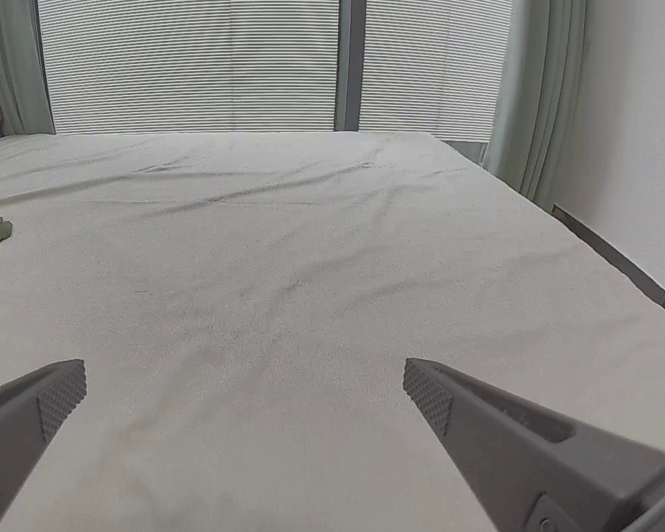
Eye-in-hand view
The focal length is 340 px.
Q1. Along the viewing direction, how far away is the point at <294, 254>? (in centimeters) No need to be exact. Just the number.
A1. 60

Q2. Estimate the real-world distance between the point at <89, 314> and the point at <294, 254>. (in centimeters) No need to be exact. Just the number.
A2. 34

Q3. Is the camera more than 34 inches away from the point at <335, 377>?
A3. no

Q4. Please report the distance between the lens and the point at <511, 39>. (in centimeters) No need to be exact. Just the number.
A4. 125

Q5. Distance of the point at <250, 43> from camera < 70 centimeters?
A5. no

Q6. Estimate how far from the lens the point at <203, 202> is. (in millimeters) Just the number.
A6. 714

